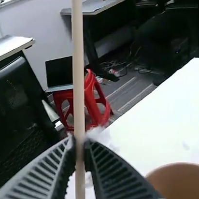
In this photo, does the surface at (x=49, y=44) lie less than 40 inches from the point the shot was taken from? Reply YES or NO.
NO

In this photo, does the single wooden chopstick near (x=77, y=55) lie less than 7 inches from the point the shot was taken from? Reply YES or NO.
YES

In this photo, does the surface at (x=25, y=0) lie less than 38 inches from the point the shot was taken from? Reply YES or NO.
NO

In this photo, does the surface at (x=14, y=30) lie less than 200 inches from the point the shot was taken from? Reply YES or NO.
YES

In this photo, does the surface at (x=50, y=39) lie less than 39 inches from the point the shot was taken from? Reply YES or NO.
NO

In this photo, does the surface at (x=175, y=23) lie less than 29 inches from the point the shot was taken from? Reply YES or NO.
NO

